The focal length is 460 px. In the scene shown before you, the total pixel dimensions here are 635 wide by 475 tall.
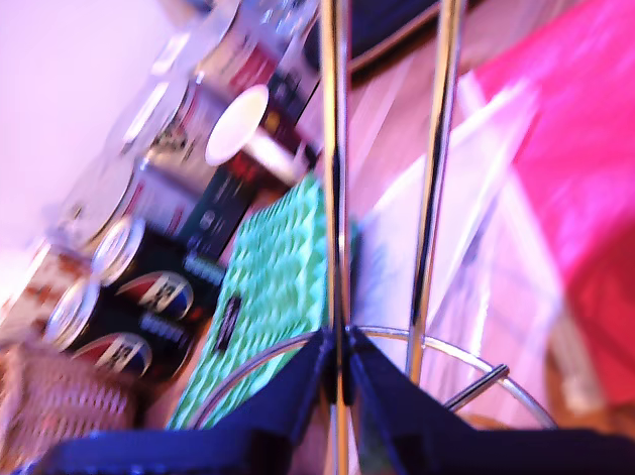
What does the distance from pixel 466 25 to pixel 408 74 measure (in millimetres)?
61

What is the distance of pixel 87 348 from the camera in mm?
387

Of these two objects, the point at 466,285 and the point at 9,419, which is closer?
the point at 466,285

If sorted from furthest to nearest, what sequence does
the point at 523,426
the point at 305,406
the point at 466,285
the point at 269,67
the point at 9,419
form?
the point at 269,67
the point at 9,419
the point at 466,285
the point at 523,426
the point at 305,406

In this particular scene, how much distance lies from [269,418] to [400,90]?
387mm

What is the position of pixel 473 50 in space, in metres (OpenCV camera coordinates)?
(0.127, -0.152, 0.373)

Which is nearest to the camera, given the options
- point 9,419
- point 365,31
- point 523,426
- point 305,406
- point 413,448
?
point 413,448

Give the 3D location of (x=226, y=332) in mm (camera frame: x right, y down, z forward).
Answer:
(-78, 82, 394)

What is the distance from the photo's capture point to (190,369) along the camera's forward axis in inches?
16.99

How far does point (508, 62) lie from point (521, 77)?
23mm

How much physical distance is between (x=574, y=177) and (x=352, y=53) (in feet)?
0.85

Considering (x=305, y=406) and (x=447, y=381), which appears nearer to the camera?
(x=305, y=406)

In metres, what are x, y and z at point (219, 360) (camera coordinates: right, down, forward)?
(-0.082, 0.103, 0.381)

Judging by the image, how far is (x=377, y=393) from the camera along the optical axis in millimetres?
90

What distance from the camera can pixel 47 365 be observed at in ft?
1.32

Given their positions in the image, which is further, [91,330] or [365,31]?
[365,31]

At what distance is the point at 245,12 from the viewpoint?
481mm

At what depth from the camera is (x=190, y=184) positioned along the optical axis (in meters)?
0.48

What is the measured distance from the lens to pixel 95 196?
47.9 cm

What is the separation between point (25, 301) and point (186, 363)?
0.667 ft

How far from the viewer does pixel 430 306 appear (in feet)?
0.93

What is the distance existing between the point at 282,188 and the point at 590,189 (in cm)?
26.5

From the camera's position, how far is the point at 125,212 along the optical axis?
429 mm
